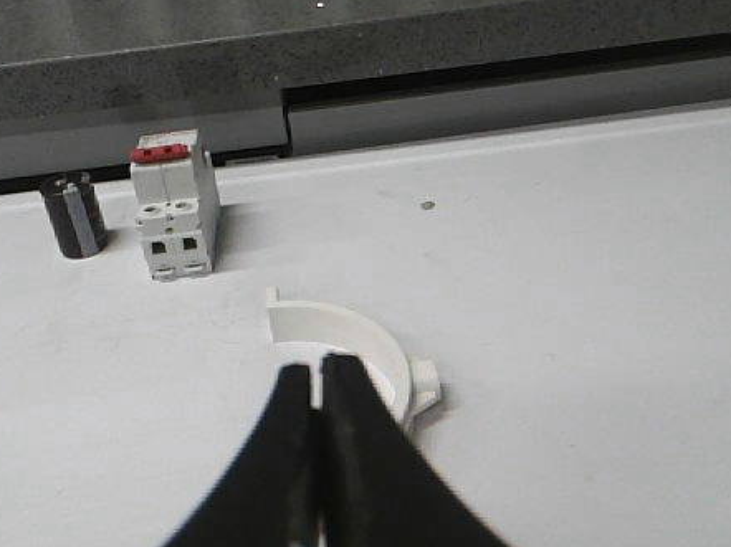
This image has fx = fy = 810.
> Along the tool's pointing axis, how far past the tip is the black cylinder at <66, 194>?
34.6 centimeters.
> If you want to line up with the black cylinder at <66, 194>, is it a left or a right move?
Left.
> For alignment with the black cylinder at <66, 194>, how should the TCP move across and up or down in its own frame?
Left: 14.9 centimeters; down: 9.2 centimeters.
